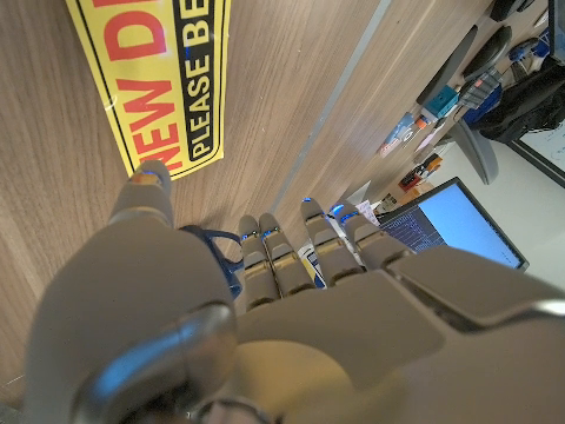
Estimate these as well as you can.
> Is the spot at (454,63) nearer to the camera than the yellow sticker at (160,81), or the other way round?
yellow sticker at (160,81)
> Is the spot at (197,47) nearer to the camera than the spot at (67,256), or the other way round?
spot at (197,47)
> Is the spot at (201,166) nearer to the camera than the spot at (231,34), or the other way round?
spot at (231,34)
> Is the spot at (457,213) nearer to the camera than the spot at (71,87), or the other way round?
spot at (71,87)
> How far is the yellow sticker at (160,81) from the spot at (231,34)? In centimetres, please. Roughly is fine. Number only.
6
